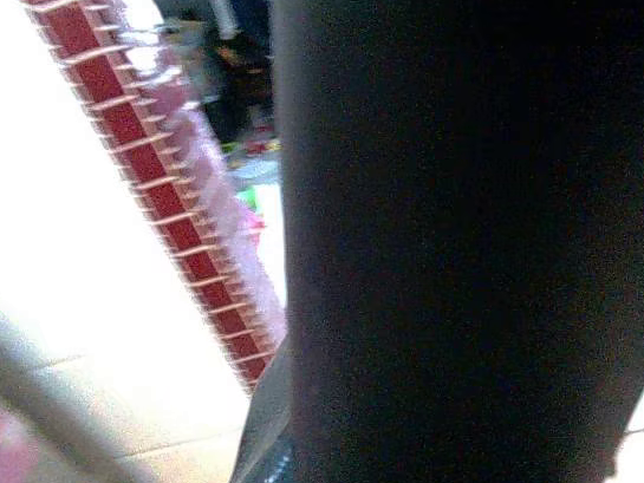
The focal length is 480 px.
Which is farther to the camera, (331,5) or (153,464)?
(153,464)

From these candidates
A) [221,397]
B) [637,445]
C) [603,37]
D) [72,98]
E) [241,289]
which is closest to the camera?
[603,37]

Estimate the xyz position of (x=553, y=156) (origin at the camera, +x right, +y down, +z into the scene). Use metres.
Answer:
(0.029, -0.011, 0.061)

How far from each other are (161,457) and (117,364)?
8.26 inches

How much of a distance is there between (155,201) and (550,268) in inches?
20.18

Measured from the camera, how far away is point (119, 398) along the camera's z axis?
0.701m

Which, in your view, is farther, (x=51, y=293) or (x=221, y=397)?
(x=221, y=397)

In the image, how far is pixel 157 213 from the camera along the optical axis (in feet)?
1.764

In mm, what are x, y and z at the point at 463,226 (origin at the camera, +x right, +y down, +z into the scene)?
(19, -2, 64)

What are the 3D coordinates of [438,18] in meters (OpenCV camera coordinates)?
(0.015, -0.028, 0.060)

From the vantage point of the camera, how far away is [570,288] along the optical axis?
65mm

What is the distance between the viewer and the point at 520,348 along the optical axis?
0.070m

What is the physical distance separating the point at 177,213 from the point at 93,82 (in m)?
0.150

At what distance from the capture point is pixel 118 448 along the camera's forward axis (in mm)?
763

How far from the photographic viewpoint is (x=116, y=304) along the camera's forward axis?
23.95 inches

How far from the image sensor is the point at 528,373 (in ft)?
0.233

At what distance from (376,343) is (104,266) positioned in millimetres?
566

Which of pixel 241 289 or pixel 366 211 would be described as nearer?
pixel 366 211

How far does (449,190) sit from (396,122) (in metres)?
0.011

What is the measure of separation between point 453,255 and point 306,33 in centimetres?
3.7

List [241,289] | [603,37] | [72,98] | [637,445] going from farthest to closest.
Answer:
[637,445], [241,289], [72,98], [603,37]

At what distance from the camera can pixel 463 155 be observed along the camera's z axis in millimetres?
62

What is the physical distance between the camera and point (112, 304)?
1.996 ft
